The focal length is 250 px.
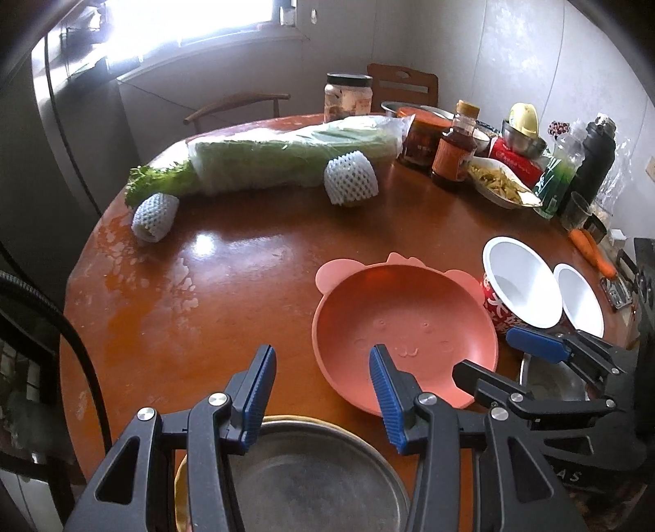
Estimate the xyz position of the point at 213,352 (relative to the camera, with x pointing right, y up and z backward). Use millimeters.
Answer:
(-94, -56, -193)

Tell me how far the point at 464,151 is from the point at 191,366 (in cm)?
43.2

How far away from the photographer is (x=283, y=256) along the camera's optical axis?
0.256 meters

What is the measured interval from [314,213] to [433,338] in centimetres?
19.7

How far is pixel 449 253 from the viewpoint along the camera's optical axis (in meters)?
0.270

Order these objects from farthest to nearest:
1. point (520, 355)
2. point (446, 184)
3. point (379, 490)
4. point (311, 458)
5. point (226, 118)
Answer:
point (226, 118), point (446, 184), point (520, 355), point (311, 458), point (379, 490)

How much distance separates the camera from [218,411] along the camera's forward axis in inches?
2.78

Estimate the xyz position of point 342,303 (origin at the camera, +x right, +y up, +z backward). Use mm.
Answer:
(15, -14, -204)

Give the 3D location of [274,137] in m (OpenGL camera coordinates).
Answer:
(-0.062, 0.185, -0.269)

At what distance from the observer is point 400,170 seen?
378 millimetres

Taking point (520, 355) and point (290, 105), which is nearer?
point (520, 355)

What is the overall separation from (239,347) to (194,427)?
0.140 meters

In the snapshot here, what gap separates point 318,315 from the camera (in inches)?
7.26

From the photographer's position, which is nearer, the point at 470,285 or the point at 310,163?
the point at 470,285

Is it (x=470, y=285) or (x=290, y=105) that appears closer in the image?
(x=470, y=285)

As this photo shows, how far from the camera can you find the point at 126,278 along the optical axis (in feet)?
0.759

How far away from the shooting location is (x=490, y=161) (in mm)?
396

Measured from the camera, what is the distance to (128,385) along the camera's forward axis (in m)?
0.164

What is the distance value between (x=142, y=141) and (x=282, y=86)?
735mm

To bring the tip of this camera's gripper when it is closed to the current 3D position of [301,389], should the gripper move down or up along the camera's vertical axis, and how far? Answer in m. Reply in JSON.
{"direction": "down", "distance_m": 0.044}

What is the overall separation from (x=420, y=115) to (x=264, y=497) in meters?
0.525

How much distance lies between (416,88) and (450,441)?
142.8 cm

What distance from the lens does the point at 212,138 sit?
9.80 inches

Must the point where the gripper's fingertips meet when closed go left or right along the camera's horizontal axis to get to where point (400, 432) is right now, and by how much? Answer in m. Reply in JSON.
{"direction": "right", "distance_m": 0.024}

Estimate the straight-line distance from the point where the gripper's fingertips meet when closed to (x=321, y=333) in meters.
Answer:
0.050

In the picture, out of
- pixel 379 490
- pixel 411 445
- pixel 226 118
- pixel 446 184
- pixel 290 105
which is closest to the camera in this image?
pixel 411 445

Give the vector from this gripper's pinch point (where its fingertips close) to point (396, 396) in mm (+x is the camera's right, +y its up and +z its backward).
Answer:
(25, -3, 52)
